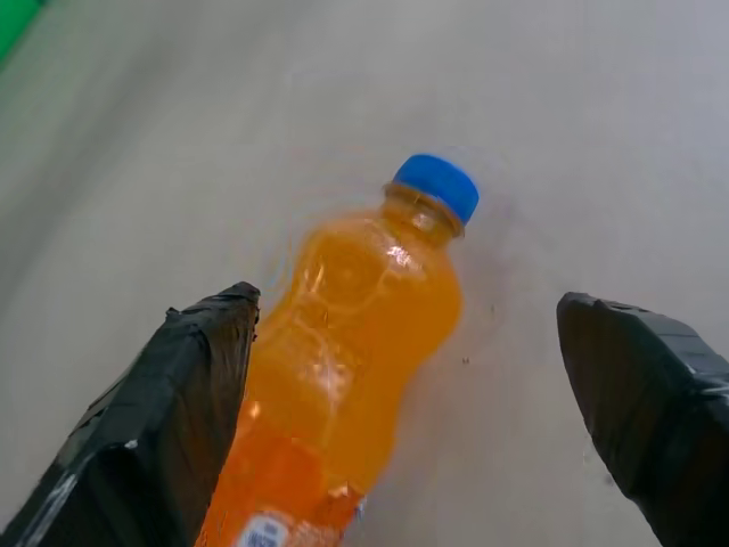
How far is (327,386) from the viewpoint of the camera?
118mm

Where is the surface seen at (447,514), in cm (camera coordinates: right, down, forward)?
(2.5, 6.8, 12.7)

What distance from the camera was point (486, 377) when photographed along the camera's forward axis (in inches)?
5.51

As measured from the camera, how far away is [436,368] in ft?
0.485

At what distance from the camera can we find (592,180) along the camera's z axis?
15.1cm

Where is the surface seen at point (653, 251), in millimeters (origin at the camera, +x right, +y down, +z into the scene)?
(89, -7, 135)

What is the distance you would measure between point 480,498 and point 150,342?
3.95 inches

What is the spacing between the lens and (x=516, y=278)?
14.9 centimetres

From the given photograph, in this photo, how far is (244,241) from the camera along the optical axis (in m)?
0.206

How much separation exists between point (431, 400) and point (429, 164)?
0.246ft

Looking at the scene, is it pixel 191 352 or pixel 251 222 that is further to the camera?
pixel 251 222

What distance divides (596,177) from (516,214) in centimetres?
2.9

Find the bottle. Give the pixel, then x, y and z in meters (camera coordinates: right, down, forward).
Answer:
(341, 352), at (-0.005, 0.021, 0.122)

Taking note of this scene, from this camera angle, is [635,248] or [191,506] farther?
[635,248]

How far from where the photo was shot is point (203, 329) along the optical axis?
2.92 inches

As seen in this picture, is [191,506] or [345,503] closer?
[191,506]

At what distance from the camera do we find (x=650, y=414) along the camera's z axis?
0.226ft

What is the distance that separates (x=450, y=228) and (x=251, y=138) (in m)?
0.141
